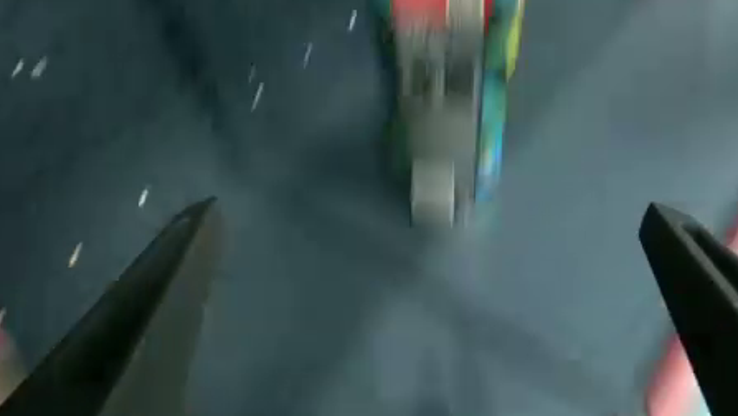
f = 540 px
Find the distance between the spot at pixel (x=223, y=408) and the camera.
A) 128.1 centimetres
B) 29.3 centimetres
C) 61.3 centimetres
=> B
If I'm looking through this camera, how far away is the spot at pixel (x=129, y=304)?
A) 9.0 centimetres
B) 6.0 centimetres
=> A
Depth estimate for the spot at pixel (x=448, y=268), please.
A) 32.7 centimetres
B) 18.2 centimetres
=> A
Find the distance between the spot at pixel (x=618, y=324) and the spot at pixel (x=86, y=193).
A) 60.9 centimetres
B) 7.6 centimetres
C) 30.5 centimetres
D) 15.2 centimetres
=> C
